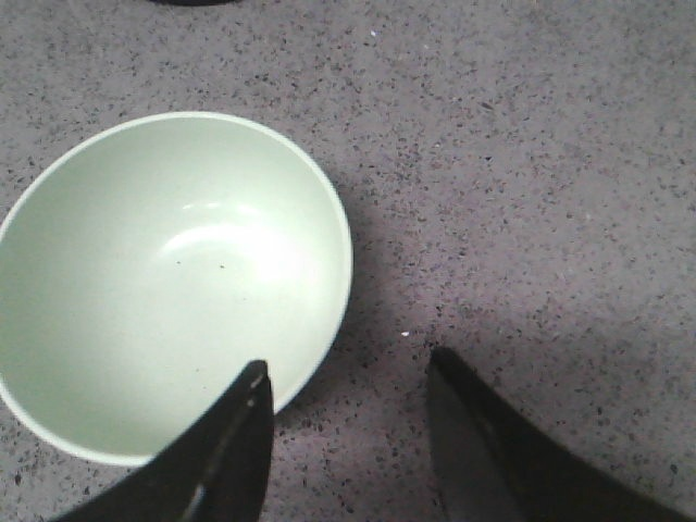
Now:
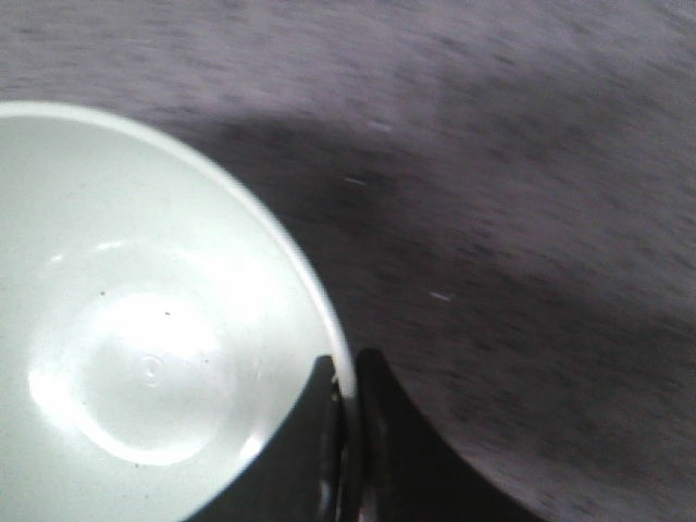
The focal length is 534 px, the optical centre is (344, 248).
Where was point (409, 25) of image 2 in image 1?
[215, 67]
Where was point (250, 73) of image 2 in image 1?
[115, 98]
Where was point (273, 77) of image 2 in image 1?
[130, 99]
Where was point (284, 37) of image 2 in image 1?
[138, 78]
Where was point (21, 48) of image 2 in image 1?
out of view
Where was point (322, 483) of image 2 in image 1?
on the gripper
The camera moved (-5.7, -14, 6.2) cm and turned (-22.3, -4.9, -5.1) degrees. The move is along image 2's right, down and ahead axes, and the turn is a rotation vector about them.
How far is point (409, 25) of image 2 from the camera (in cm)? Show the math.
In image 1: (215, 67)
Lens distortion: small
Corrected for the turn = (215, 67) rotated by (22.3, 4.9, 5.1) degrees = (268, -222)
Shift in y = -222 - 25 = -247 px
Pixels from centre = -222 - 248 = -470 px
Depth = (focal length * move down - pixels from centre * move ahead) / shift = (534 * (-14) - (-470) * 6.2) / (-247) = (-7476 - (-2914)) / (-247) = -4562 / (-247) = 18.5 cm
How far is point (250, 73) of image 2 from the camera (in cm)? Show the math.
In image 1: (115, 98)
Lens distortion: small
Corrected for the turn = (115, 98) rotated by (22.3, 4.9, 5.1) degrees = (150, -181)
Shift in y = -181 - 73 = -254 px
Pixels from centre = -181 - 248 = -429 px
Depth = (focal length * move down - pixels from centre * move ahead) / shift = (534 * (-14) - (-429) * 6.2) / (-254) = (-7476 - (-2659.8)) / (-254) = -4816.2 / (-254) = 19.0 cm
